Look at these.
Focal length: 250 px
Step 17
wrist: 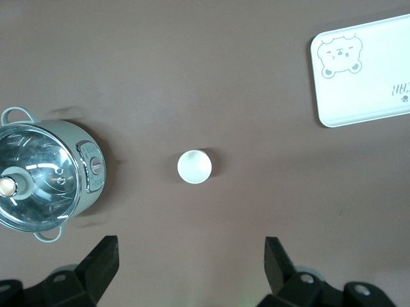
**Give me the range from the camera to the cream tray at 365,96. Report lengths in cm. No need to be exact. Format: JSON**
{"result_cm": 59}

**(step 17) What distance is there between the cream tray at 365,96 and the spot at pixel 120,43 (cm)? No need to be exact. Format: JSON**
{"result_cm": 61}

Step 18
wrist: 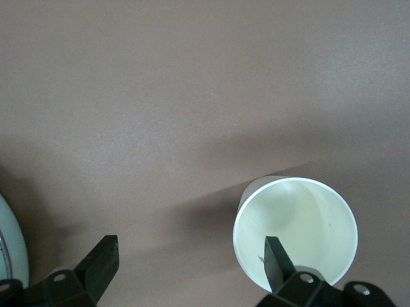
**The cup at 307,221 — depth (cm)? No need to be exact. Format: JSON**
{"result_cm": 21}

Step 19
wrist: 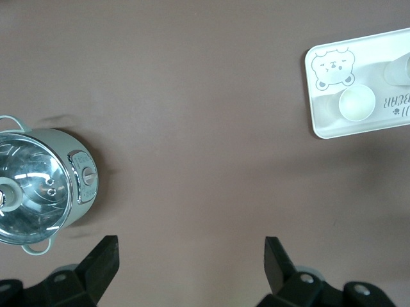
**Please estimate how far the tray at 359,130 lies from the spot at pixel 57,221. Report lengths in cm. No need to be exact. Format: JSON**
{"result_cm": 74}

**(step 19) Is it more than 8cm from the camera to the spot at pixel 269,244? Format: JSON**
{"result": true}

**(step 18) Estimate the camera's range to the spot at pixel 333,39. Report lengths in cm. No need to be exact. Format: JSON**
{"result_cm": 23}

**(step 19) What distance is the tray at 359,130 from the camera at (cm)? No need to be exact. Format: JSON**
{"result_cm": 61}

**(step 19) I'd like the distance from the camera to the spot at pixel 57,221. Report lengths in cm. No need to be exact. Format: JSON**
{"result_cm": 54}

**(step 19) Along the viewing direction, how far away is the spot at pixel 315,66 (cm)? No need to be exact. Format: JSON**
{"result_cm": 59}

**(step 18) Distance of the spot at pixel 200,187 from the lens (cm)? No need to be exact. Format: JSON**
{"result_cm": 24}

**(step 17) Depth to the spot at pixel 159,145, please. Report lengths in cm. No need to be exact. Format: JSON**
{"result_cm": 64}

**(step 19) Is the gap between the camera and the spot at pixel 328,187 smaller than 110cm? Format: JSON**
{"result": true}

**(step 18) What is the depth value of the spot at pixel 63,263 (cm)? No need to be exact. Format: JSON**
{"result_cm": 25}

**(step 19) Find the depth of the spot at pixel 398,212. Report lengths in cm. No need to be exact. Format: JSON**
{"result_cm": 64}

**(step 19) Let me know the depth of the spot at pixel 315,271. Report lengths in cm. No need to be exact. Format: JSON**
{"result_cm": 66}

